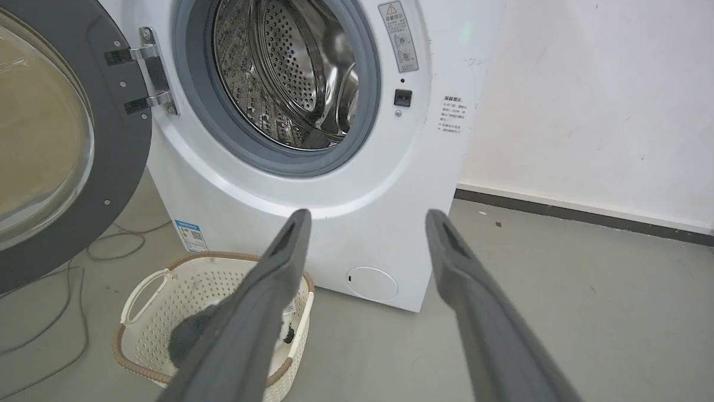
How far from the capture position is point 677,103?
0.680 m

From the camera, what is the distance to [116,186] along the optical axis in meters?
0.468

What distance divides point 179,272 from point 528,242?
0.931m

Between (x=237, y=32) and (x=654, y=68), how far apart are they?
1.046 metres

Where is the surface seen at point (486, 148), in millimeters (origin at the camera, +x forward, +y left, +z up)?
(890, -403, 162)

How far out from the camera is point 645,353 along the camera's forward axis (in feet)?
1.924

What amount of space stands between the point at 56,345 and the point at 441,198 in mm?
842

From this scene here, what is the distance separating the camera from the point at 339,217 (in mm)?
531

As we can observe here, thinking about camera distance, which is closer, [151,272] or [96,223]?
[96,223]

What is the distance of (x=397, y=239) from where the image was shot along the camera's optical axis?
0.523 m

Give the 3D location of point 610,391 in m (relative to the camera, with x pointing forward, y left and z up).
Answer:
(0.527, -0.502, -0.377)

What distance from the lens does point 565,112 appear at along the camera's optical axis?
0.769 metres

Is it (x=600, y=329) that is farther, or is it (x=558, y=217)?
(x=558, y=217)

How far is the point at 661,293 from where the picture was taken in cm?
71.7

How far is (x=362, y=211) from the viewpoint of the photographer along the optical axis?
50.8 centimetres

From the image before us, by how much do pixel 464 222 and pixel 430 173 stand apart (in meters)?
0.575

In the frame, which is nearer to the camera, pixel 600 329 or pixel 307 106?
pixel 600 329
